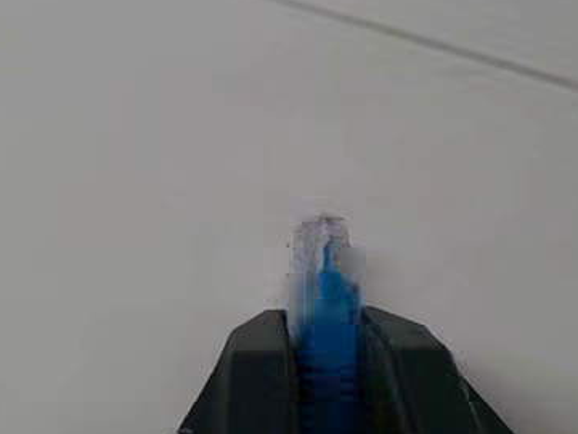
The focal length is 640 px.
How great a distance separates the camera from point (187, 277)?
0.111 metres

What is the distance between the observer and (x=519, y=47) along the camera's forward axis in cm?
16.3

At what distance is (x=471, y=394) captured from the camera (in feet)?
0.241

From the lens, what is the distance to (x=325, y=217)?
120 millimetres

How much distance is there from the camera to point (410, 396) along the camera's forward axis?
0.069 meters

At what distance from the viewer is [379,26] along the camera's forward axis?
0.554 feet

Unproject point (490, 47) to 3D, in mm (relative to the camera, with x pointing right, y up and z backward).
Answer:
(50, 42, -163)

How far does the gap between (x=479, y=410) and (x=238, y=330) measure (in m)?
0.032

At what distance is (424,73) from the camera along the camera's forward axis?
0.517 ft

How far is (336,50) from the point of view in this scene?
0.163 meters

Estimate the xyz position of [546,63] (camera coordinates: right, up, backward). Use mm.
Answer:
(62, 37, -160)

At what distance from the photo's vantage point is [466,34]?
0.167m

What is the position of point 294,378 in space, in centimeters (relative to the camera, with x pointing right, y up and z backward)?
(0.1, -1.9, -7.4)
